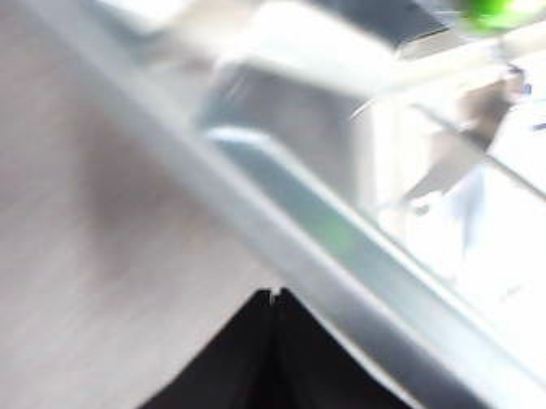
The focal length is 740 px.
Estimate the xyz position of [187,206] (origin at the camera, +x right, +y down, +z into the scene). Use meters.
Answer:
(-0.031, 0.001, 0.265)

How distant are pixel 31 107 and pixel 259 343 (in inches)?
5.08

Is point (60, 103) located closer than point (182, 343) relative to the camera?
Yes

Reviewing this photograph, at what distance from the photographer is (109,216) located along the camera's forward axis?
22.8cm

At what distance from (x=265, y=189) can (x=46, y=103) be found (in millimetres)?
81

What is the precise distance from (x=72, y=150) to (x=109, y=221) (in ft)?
0.082

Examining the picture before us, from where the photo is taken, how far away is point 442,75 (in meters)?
0.384

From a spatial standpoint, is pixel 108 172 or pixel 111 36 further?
pixel 108 172

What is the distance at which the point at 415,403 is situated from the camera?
4.37 inches

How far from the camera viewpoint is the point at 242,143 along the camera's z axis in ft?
0.731

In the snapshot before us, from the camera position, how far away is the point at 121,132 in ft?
0.792

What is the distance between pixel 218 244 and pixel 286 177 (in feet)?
0.277

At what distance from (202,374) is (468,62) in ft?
1.008

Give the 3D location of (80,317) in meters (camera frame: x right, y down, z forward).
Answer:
(-0.054, 0.032, 0.209)

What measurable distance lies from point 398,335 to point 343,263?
20mm

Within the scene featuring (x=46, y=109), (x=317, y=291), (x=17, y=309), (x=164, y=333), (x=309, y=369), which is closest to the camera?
(x=309, y=369)

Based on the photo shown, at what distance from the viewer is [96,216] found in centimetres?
22.3

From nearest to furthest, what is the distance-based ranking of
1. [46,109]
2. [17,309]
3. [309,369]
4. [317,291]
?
[309,369]
[317,291]
[17,309]
[46,109]

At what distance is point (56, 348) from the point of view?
0.654ft

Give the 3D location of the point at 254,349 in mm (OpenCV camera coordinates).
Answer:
(-3, 21, 106)

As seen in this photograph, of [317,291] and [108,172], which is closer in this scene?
[317,291]

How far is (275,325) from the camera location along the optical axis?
116mm

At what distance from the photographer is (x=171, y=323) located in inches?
9.62
